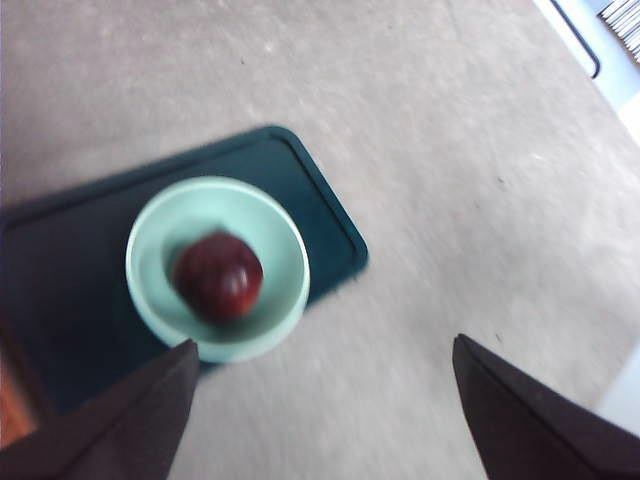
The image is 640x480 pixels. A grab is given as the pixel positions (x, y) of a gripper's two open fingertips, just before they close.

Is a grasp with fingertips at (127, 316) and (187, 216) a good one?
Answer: No

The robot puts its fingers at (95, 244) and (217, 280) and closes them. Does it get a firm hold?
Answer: Yes

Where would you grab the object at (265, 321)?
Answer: [[130, 213], [191, 253]]

